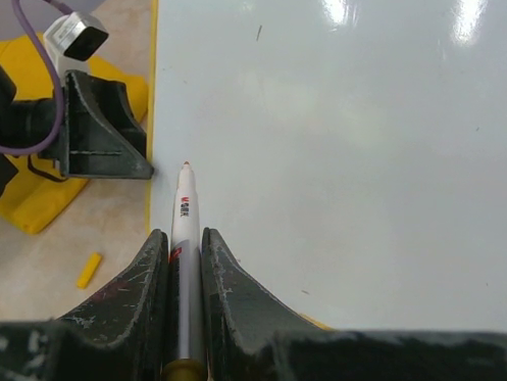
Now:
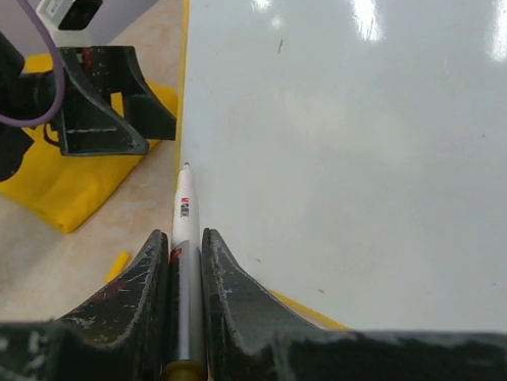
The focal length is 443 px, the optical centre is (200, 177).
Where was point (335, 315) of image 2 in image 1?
[313, 314]
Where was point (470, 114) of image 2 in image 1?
[463, 106]
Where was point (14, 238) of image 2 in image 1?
out of view
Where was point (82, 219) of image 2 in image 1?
[49, 218]
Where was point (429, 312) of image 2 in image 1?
[418, 312]
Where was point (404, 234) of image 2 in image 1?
[392, 232]
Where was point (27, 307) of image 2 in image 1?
out of view
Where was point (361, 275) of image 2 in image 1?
[347, 275]
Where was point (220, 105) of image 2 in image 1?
[194, 97]
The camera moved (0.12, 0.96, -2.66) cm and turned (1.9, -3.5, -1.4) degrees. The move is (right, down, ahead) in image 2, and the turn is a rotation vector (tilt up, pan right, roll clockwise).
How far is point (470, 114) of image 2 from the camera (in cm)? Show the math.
Match in image 1: (463, 106)
Lens distortion: small
With the camera's turn undone = (463, 106) rotated by (-1.9, 3.5, 1.4) degrees = (501, 125)
Disparity in x = 501 - 470 = 31 px
Pixels from centre = 501 - 200 = 301 px
Depth = (focal length * move right - pixels from centre * move ahead) / disparity = (443 * 0.12 - 301 * (-2.66)) / 31 = (53.16 - (-800.66)) / 31 = 853.82 / 31 = 27.5 cm
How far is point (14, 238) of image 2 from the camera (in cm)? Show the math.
Match in image 1: out of view, so can't triangulate
Depth ~ 58.7 cm
